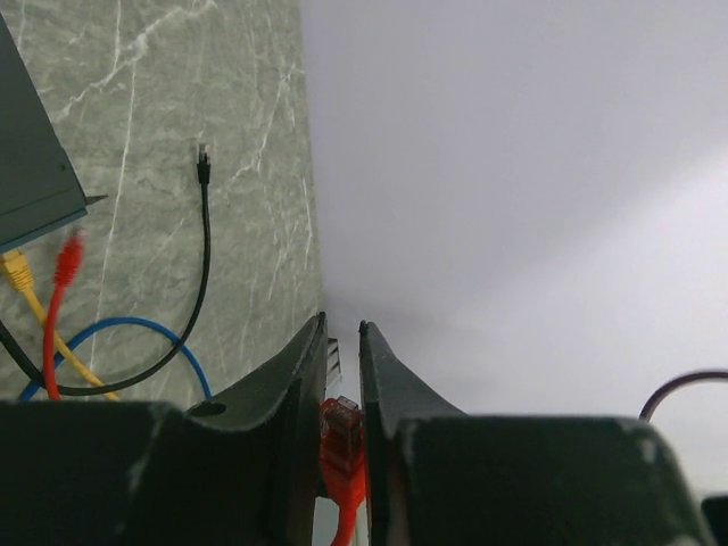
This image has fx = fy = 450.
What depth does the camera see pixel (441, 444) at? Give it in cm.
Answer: roughly 3.2 cm
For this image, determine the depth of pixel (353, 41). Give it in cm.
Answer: roughly 73.6 cm
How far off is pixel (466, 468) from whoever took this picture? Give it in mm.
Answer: roughly 31 mm
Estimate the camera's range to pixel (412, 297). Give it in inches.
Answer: roughly 31.1 in
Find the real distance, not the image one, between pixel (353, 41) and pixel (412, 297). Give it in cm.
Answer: roughly 44.4 cm
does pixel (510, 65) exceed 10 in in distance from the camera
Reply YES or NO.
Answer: YES
